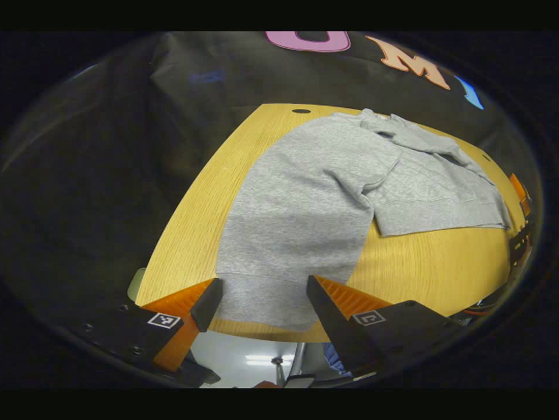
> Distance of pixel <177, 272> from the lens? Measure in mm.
150 mm.
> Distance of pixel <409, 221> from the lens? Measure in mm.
172 mm.
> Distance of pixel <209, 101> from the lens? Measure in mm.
536 mm.
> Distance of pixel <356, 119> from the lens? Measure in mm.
358 mm.
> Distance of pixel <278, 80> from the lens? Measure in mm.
489 mm.
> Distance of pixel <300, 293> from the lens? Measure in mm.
135 mm.
